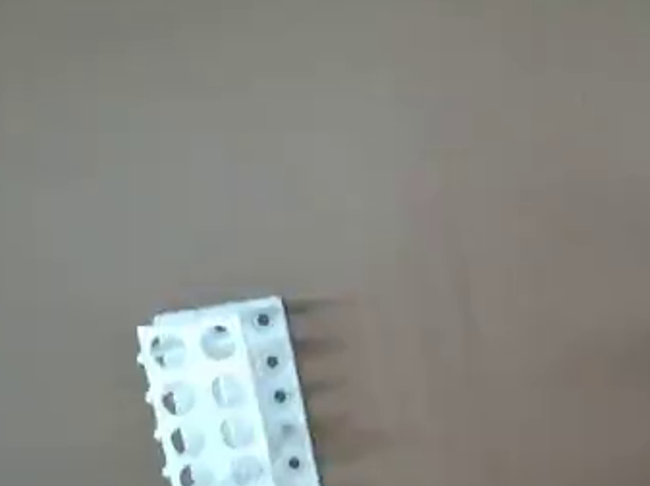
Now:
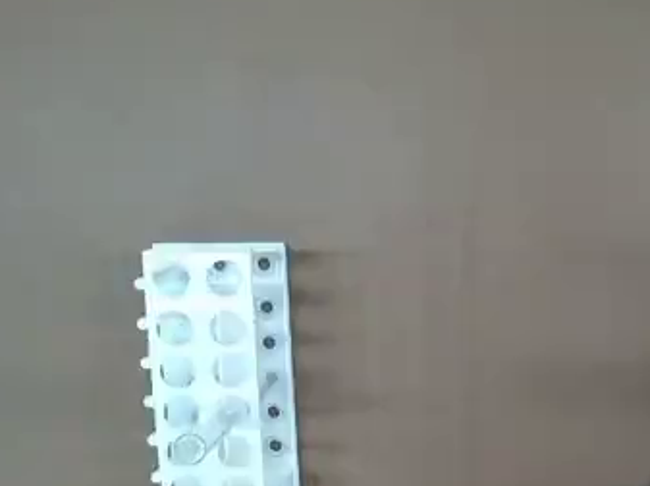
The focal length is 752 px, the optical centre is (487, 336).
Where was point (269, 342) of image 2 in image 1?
[279, 396]
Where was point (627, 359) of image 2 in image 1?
[638, 363]
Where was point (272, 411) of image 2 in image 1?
[293, 463]
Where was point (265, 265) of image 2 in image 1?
[264, 321]
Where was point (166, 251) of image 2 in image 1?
[163, 324]
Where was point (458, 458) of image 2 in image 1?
[481, 485]
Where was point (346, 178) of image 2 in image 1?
[330, 224]
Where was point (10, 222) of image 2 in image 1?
[18, 314]
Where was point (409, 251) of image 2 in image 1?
[403, 287]
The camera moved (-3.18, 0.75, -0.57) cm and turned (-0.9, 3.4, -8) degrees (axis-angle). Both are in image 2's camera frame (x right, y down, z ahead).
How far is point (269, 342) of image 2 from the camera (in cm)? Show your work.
In image 1: (279, 396)
Lens distortion: small
Corrected for the turn = (279, 396) rotated by (0.9, -3.4, 8) degrees = (225, 352)
Parallax in x = 225 − 269 = -44 px
Pixels from centre = 225 − 487 = -262 px
Depth = (focal length × move right − pixels from centre × move ahead) / parallax = (752 × (-3.18) − (-262) × (-0.57)) / (-44) = (-2391.36 − 149.34) / (-44) = -2540.7 / (-44) = 57.7 cm
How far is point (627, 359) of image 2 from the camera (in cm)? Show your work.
In image 1: (638, 363)
Lens distortion: small
Corrected for the turn = (638, 363) rotated by (0.9, -3.4, 8) degrees = (588, 368)
Parallax in x = 588 − 627 = -39 px
Pixels from centre = 588 − 487 = 101 px
Depth = (focal length × move right − pixels from centre × move ahead) / parallax = (752 × (-3.18) − 101 × (-0.57)) / (-39) = (-2391.36 − (-57.57)) / (-39) = -2333.79 / (-39) = 59.8 cm
